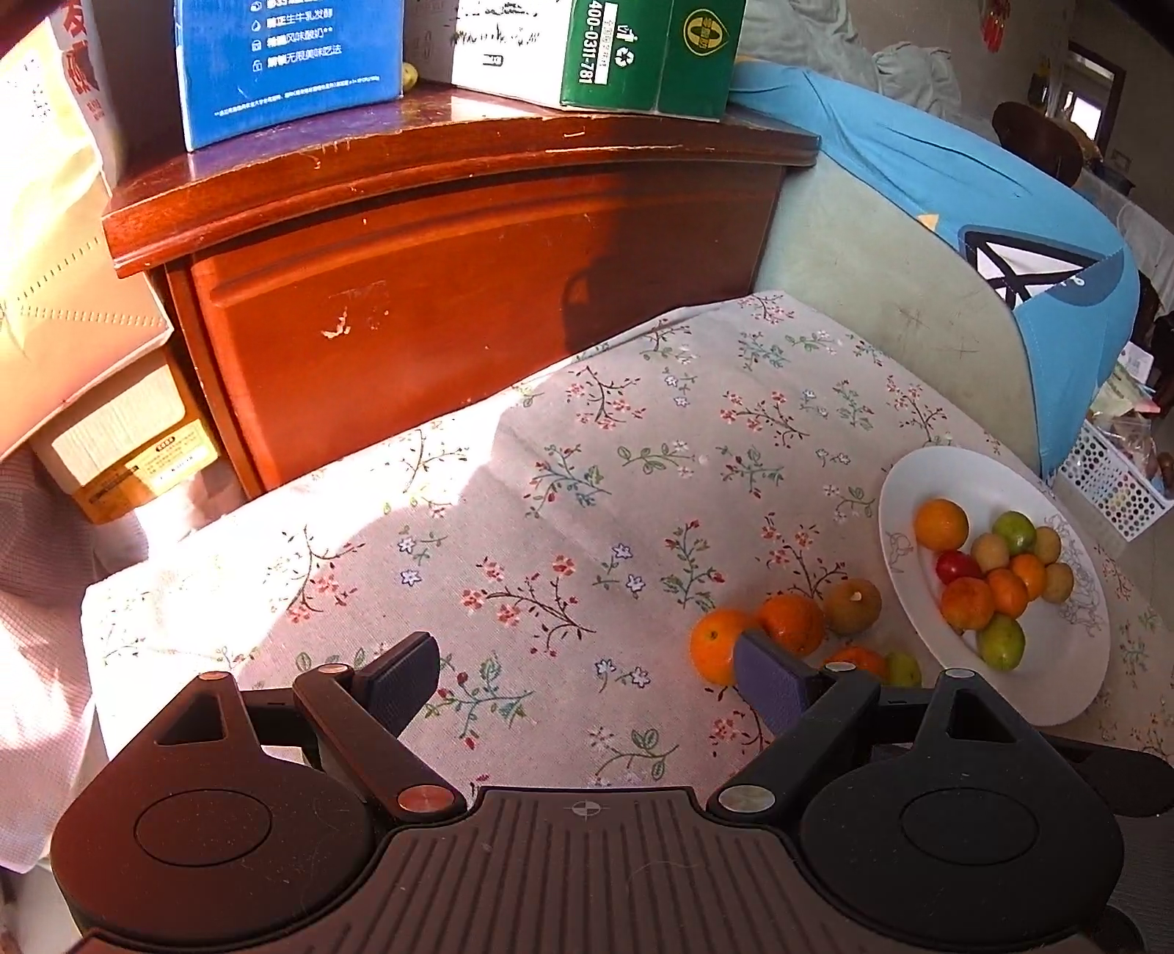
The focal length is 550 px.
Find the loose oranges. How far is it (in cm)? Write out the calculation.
Pixel: (711, 645)
Edge pixels: (703, 680), (730, 608)
Apparent size = √((730 − 703)² + (680 − 608)²) = 77 px
Real size ≈ 3.2 cm
Distance = focal length × real size ÷ apparent size = 550 × 3.2 ÷ 77 = 22.9 cm
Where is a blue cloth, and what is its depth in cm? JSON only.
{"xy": [954, 183], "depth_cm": 29.1}
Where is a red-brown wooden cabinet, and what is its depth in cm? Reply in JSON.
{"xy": [476, 294], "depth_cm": 28.6}
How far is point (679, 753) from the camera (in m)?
0.20
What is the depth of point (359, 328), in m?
0.25
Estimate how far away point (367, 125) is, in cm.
18.9
